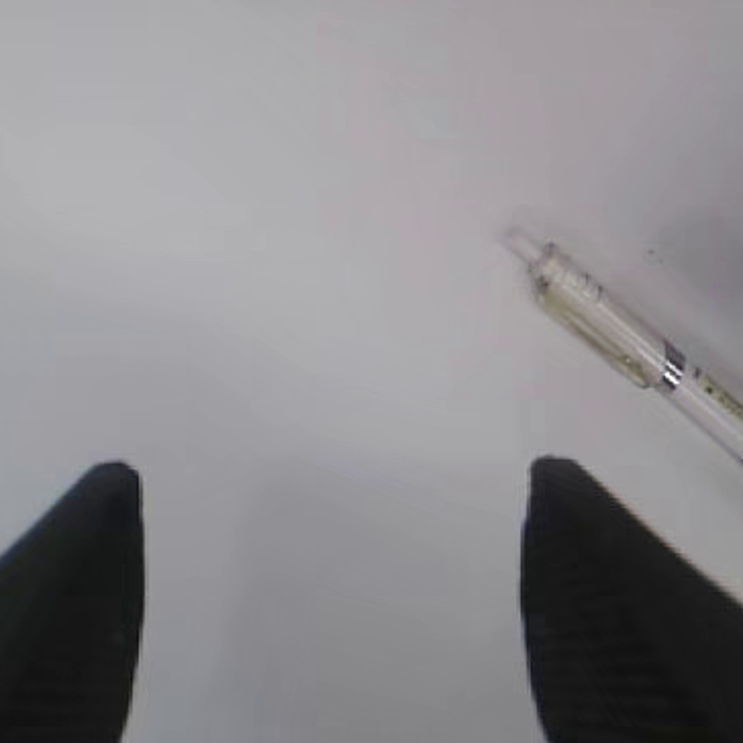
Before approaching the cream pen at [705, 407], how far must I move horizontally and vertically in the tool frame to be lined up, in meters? right 0.106, down 0.065
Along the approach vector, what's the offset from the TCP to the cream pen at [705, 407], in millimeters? 151
